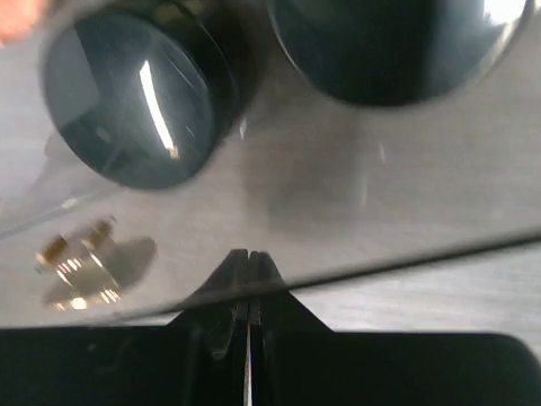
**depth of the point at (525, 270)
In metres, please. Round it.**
approx. 0.14m

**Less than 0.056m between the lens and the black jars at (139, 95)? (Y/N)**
N

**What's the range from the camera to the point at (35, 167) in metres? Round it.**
approx. 0.17m

